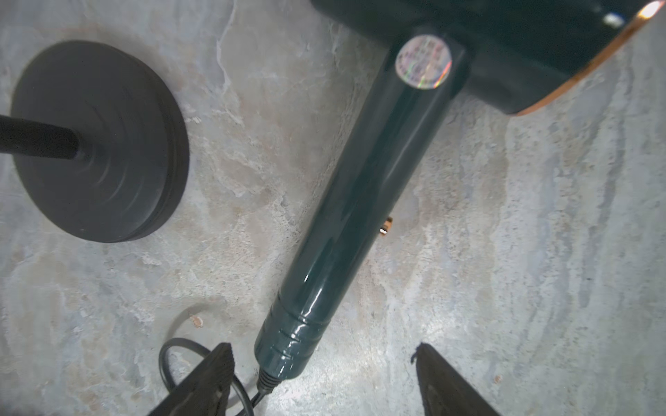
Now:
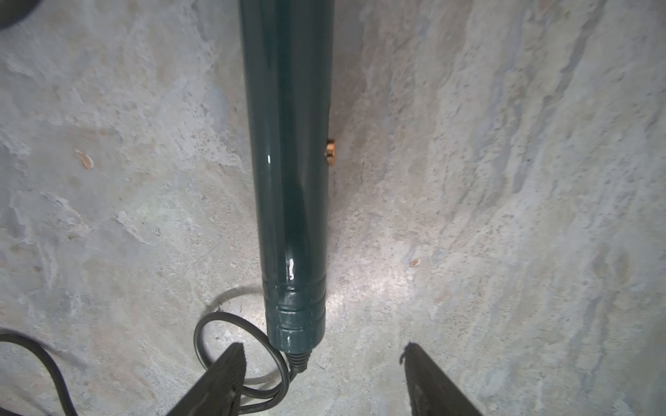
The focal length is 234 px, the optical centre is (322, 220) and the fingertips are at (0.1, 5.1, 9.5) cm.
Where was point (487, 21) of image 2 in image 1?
[522, 181]
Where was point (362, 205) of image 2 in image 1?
[437, 331]
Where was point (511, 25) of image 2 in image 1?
[543, 181]
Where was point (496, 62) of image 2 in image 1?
[537, 208]
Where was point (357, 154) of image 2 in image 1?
[426, 292]
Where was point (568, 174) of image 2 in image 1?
[632, 286]
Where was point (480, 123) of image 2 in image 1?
[534, 255]
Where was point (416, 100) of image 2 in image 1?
[472, 245]
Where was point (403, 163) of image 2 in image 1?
[469, 294]
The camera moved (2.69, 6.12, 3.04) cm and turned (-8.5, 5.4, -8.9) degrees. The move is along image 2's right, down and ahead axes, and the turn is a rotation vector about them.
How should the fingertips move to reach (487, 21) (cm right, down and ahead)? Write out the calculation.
Same point in image 1: (522, 181)
Lens distortion: small
Without the rotation = (522, 181) rotated by (8.5, -5.4, 8.9) degrees = (497, 177)
Shift in y = 177 - 21 = 156 px
Pixels from centre = 177 - 220 = -43 px
Depth = (focal length × move down - pixels from centre × move ahead) / shift = (234 × 6.12 - (-43) × 3.04) / 156 = (1432.08 - (-130.72)) / 156 = 1562.8 / 156 = 10.0 cm
Right of the camera ≈ 7.1 cm
Down from the camera ≈ -7.9 cm
From the fingertips = (right, down, depth) - fingertips = (7.1, -7.9, 10.0) - (0.1, 5.1, 9.5) = (7.0, -13.0, 0.5) cm
Between the fingers? no
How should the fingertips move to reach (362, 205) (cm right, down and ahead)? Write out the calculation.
Same point in image 1: (437, 331)
Lens distortion: small, but non-square pixels can throw off triangulation
Depth by eye ≈ 13.3 cm
Right of the camera = (x - centre x) × depth / focal length = (362 - 322) × 13.3 / 234 = 2.3 cm
Down from the camera = (y - centre y) × depth / focal length = (205 - 220) × 13.3 / 234 = -0.9 cm
From the fingertips = (right, down, depth) - fingertips = (2.3, -0.9, 13.3) - (0.1, 5.1, 9.5) = (2.2, -6.0, 3.8) cm
Between the fingers? no
